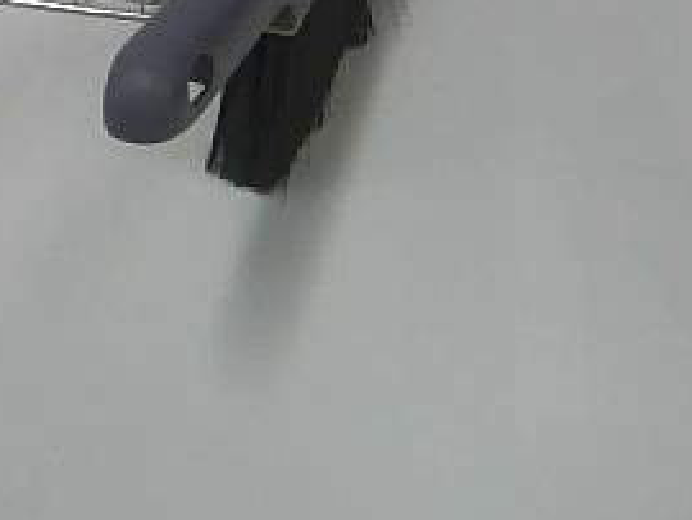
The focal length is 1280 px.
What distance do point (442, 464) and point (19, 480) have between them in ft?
0.481

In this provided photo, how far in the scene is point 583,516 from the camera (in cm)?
44.3

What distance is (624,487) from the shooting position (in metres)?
0.453

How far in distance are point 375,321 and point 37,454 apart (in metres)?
0.142

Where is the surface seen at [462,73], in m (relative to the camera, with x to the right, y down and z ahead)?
(0.056, -0.090, 0.632)

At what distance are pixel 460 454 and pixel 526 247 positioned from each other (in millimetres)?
119

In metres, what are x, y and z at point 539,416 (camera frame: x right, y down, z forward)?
(0.071, 0.058, 0.474)

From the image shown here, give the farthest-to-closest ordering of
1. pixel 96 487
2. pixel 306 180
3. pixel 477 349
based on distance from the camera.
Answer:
pixel 306 180 → pixel 477 349 → pixel 96 487

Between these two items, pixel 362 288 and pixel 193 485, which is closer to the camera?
pixel 193 485

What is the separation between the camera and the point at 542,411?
0.476 meters

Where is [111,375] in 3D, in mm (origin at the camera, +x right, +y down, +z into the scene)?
(-86, 42, 463)

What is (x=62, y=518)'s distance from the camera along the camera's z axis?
416 millimetres

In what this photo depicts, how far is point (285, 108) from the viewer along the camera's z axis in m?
0.535

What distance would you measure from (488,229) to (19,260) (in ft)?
0.642

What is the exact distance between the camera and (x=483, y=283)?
523 mm

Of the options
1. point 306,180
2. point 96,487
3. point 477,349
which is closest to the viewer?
point 96,487

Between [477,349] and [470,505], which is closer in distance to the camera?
[470,505]

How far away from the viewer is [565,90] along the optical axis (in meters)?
0.629

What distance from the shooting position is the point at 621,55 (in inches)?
25.88

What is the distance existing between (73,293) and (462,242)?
0.535 feet

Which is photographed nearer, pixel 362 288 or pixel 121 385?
pixel 121 385

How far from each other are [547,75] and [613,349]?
0.183 metres

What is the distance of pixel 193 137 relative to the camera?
1.872 ft
